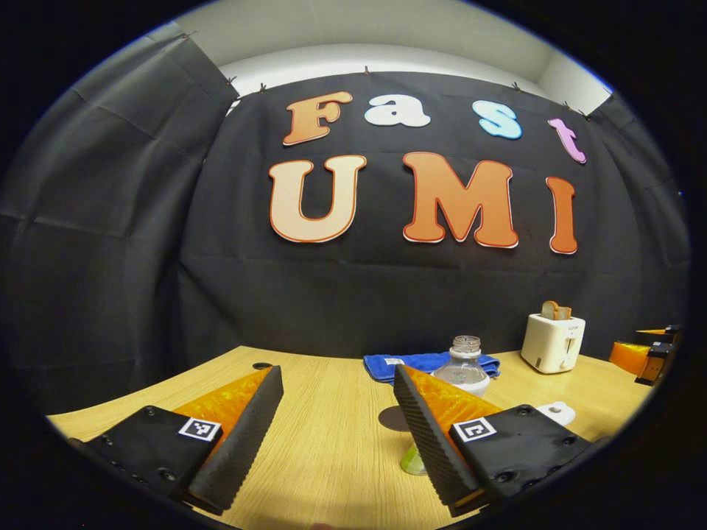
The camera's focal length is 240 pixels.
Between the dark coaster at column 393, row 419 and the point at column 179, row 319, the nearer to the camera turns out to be the dark coaster at column 393, row 419.
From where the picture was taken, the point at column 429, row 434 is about seven centimetres away.
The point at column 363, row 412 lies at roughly thirty-four centimetres from the camera.
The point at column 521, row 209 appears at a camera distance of fifty-nine centimetres.
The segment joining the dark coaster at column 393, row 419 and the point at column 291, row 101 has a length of one hundred twenty centimetres.
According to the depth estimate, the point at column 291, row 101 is seventy-four centimetres from the camera.
